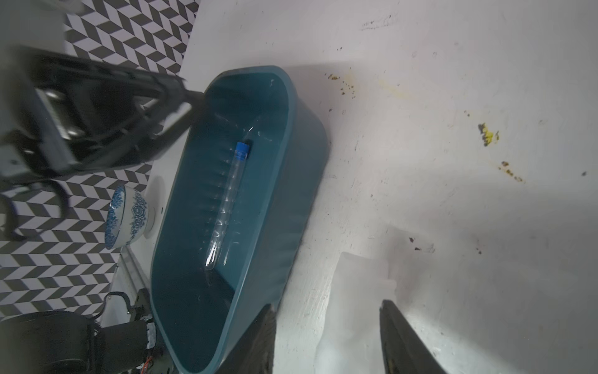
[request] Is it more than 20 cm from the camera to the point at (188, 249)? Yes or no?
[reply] yes
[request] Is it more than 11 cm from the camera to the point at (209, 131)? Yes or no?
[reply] yes
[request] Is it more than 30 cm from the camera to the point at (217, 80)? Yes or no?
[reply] no
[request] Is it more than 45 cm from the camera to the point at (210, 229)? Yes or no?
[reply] no
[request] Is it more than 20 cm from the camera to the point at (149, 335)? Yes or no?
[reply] yes
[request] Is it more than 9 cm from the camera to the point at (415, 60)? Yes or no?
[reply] yes
